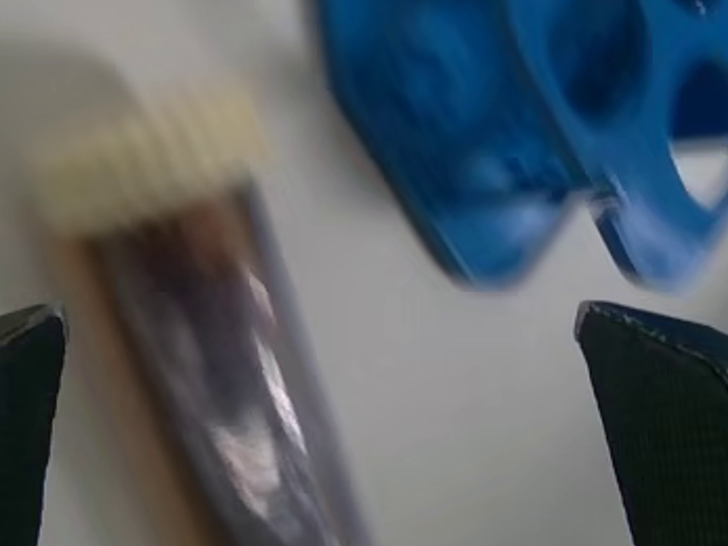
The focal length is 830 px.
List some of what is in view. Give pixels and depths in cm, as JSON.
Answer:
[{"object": "tube", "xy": [227, 448], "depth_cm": 13.3}]

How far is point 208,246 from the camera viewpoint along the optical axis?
12.6 cm

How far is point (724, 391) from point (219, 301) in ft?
0.246

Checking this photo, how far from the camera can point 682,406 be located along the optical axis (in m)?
0.083

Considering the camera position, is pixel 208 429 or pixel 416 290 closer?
pixel 208 429

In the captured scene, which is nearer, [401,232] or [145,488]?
[145,488]

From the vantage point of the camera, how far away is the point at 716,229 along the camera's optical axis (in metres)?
0.171

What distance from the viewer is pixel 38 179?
11.9 centimetres

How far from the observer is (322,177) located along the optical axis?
0.170 m

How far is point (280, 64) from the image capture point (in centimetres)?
16.2

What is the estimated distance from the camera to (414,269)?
0.187 metres

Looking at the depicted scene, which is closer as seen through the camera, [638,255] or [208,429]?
[208,429]

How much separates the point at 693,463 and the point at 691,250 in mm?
92

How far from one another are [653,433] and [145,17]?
0.345 ft

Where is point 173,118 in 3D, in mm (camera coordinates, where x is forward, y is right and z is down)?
(119, -28, -23)

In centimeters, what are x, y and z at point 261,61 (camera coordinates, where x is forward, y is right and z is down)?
(15.9, -2.0, -4.1)

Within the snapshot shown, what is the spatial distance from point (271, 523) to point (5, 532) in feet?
0.218

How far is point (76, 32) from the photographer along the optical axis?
5.23 inches
